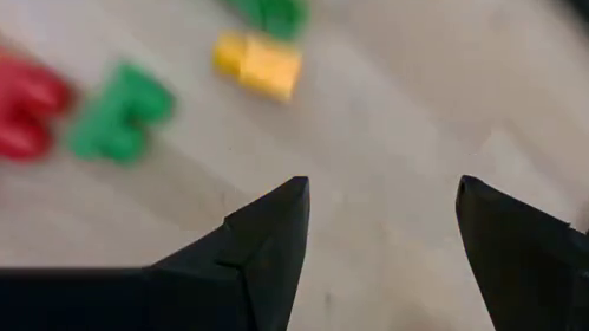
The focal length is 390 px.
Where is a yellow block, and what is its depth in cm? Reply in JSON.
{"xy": [257, 67], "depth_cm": 27.1}
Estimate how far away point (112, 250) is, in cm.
27.2
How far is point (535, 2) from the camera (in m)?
0.344
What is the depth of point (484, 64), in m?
0.338
